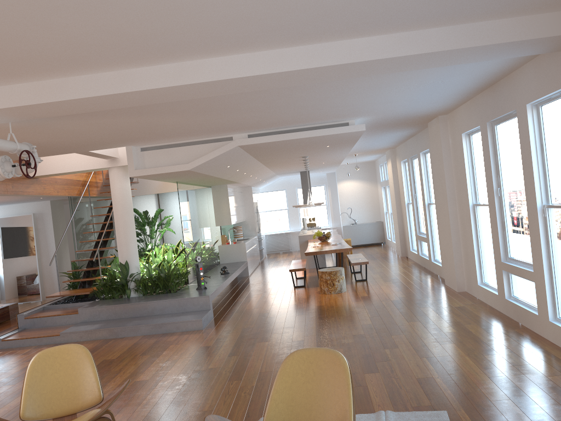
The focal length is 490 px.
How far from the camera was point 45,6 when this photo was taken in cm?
255

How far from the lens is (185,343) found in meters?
6.22

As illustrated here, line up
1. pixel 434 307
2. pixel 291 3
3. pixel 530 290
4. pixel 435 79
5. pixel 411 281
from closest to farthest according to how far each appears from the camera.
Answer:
pixel 291 3 → pixel 435 79 → pixel 530 290 → pixel 434 307 → pixel 411 281

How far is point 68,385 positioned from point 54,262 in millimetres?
8850

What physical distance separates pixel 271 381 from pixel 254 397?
0.36 m

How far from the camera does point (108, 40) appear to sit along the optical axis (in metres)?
3.11

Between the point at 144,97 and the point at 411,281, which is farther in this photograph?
the point at 411,281

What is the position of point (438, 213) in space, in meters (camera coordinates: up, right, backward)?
(-0.05, 2.62, -8.09)

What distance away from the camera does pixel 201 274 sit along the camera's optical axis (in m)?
8.13

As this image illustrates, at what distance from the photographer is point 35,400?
3.48m

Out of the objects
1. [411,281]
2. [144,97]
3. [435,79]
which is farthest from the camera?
[411,281]

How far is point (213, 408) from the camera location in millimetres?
4055

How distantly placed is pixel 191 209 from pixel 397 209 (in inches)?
209

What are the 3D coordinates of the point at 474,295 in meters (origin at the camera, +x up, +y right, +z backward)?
(-1.22, 2.80, -7.01)

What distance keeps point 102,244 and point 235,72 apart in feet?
22.8

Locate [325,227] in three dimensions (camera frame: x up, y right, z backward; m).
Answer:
(-0.58, 1.54, -16.79)

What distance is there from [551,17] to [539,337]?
3.09m

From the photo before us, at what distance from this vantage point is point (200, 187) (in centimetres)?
1066

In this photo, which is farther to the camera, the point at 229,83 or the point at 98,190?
the point at 98,190

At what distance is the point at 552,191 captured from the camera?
15.2 feet

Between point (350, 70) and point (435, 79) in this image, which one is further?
point (435, 79)

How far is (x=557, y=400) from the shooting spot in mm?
3513

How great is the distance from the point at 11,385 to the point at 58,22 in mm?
4248
